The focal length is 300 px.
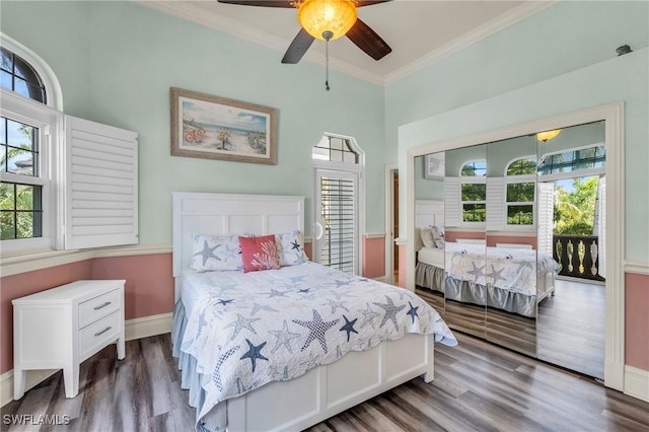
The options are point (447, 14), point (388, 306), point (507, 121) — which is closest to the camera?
point (388, 306)

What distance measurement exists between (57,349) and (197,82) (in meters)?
2.83

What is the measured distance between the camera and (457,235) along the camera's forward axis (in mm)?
3281

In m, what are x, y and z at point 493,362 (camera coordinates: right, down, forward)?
(1.48, 1.29, 2.62)

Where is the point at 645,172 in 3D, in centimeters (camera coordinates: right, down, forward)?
(230, -31, 213)

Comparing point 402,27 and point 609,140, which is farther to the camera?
point 402,27

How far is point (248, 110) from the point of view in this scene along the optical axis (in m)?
3.72

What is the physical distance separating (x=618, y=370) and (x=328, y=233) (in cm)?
325

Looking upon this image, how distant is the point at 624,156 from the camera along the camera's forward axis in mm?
2213

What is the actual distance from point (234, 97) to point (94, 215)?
78.4 inches

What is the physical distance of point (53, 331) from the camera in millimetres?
2104

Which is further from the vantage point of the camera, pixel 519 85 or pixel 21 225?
pixel 519 85

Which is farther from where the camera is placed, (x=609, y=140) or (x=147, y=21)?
(x=147, y=21)

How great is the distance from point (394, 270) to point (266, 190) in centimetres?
278

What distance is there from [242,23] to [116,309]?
133 inches

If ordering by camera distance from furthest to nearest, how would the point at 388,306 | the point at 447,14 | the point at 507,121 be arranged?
the point at 447,14
the point at 507,121
the point at 388,306

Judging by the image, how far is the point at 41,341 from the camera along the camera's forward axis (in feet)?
6.82

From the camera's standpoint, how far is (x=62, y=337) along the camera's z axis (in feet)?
6.90

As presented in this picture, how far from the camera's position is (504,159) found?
2914 mm

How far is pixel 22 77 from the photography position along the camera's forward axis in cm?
239

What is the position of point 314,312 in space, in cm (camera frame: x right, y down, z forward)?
(-6, 60, 184)

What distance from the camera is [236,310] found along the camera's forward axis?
5.92 feet

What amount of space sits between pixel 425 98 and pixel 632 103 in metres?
2.48
